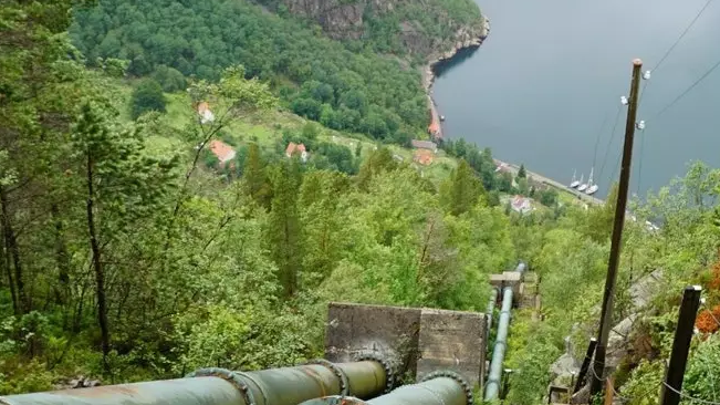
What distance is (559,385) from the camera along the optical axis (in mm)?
23242

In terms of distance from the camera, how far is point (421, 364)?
67.4ft

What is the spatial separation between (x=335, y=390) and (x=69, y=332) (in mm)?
8975

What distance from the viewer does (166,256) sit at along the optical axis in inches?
693

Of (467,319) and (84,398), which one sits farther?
(467,319)

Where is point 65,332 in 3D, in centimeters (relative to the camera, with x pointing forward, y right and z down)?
(1797, -693, 337)

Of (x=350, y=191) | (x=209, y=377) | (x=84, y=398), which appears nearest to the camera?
(x=84, y=398)

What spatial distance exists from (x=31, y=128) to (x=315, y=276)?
1644cm

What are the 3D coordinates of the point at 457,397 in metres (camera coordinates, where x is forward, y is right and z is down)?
(13.35, 2.05, 4.07)

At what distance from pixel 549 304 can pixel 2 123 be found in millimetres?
35209

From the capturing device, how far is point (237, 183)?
34.0 m

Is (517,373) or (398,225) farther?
(398,225)

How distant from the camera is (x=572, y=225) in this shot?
222ft

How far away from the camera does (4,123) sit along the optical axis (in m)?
16.3

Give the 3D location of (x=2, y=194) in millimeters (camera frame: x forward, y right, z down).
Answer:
(17420, -7740, 53)

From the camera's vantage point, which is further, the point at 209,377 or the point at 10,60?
the point at 10,60

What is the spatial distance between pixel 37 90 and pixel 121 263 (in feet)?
13.7

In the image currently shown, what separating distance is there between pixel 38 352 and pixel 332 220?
21056 mm

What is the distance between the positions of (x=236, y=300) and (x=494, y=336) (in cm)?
1949

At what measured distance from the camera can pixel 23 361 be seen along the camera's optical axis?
15261 mm

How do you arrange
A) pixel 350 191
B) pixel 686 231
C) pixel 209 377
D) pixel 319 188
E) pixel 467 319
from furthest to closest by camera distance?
pixel 350 191 > pixel 319 188 > pixel 686 231 > pixel 467 319 > pixel 209 377

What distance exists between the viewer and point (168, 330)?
1740cm

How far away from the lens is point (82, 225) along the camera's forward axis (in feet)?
56.1
